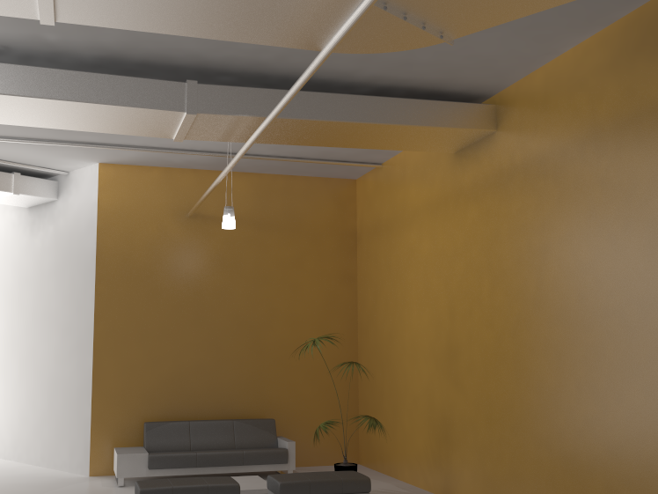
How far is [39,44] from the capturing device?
23.0 feet

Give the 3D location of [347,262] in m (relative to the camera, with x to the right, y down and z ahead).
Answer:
(0.29, 0.25, 12.43)

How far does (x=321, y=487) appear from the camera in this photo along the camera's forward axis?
26.5ft

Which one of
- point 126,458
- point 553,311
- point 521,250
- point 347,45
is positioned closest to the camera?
point 347,45

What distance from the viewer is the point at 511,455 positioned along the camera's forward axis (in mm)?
7970

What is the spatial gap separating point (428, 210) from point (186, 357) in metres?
4.22

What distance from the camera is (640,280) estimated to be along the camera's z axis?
6.28 m

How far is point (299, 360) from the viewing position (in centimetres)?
1198

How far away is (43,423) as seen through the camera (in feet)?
38.7

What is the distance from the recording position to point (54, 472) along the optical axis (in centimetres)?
1119

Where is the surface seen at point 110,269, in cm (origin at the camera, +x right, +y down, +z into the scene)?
(-319, 33, 1127)

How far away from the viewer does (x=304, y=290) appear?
12.2m

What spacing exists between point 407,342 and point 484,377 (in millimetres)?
2069

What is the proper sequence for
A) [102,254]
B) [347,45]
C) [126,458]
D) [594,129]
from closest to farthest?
1. [347,45]
2. [594,129]
3. [126,458]
4. [102,254]

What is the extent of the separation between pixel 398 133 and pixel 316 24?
2.89 metres

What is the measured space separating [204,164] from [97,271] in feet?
7.28

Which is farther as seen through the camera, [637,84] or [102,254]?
[102,254]

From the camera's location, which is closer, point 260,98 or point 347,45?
point 347,45

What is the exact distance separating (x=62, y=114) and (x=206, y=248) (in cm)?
448

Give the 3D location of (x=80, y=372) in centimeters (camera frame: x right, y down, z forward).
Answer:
(-361, 183, 1122)

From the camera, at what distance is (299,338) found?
12034 millimetres

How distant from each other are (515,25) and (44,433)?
29.8 feet
